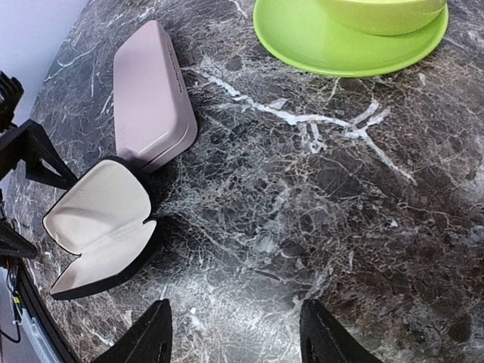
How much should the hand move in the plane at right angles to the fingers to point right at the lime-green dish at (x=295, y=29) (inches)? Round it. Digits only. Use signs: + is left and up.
[-2, 5]
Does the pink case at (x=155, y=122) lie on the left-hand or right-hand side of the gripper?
left
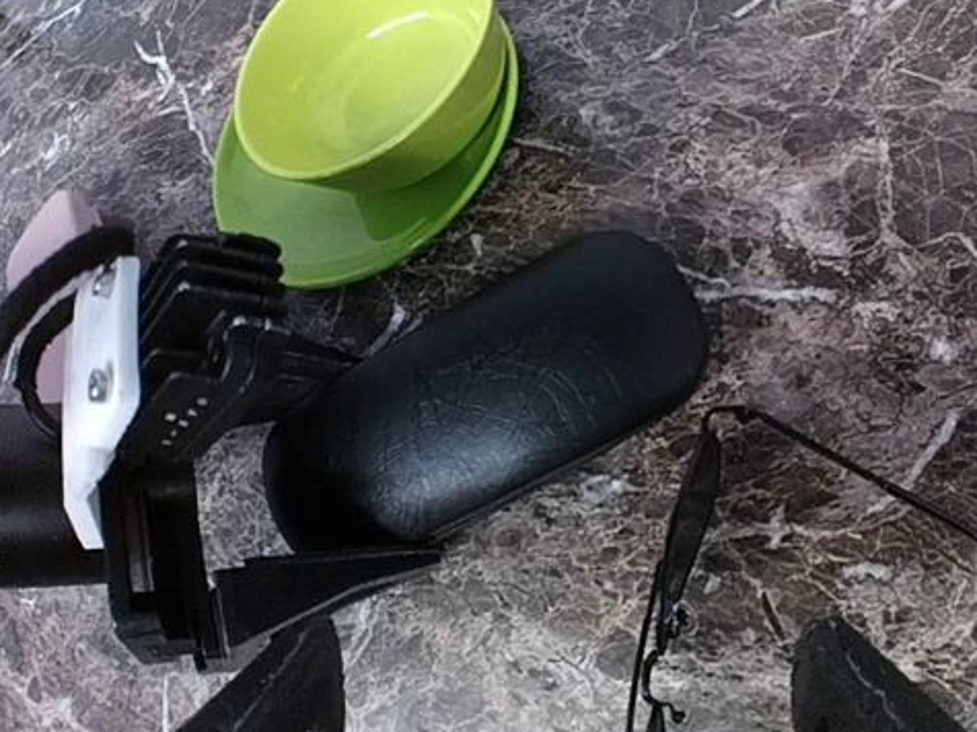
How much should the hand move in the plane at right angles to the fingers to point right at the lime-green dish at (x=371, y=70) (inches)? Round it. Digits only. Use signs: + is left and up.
[3, 2]
